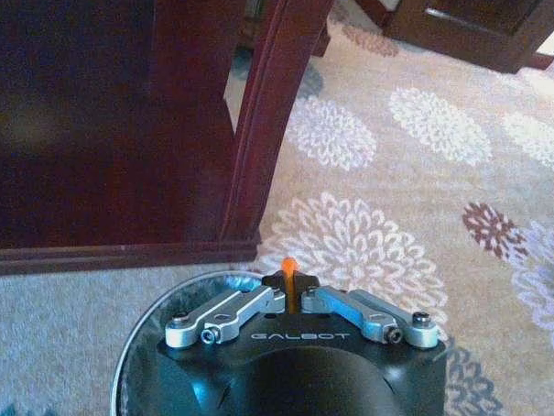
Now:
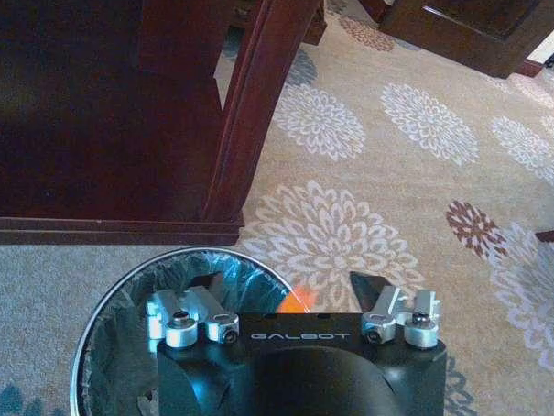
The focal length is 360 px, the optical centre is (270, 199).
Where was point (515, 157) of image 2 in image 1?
[530, 153]
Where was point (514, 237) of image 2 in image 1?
[534, 236]
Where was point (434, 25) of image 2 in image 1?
[438, 26]
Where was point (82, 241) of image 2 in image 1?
[108, 266]
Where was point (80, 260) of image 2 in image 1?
[106, 285]
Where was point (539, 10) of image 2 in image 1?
[545, 3]
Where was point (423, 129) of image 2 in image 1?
[434, 132]
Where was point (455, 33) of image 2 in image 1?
[460, 32]
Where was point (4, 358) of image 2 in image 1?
[42, 383]
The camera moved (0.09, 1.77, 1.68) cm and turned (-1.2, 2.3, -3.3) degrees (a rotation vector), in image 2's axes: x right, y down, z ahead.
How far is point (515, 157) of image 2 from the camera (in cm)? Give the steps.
Same point in image 1: (530, 153)
Lens distortion: small
With the camera's turn undone = (530, 153) rotated by (1.2, -2.3, 3.3) degrees = (512, 161)
Shift in y = 161 − 157 = 4 px, too small to triangulate
Estimated depth ≈ 143.3 cm
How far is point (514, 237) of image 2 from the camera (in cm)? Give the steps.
Same point in image 1: (534, 236)
Lens distortion: small
With the camera's turn undone = (534, 236) rotated by (1.2, -2.3, 3.3) degrees = (510, 242)
Shift in y = 242 − 237 = 5 px, too small to triangulate
Estimated depth ≈ 107.6 cm
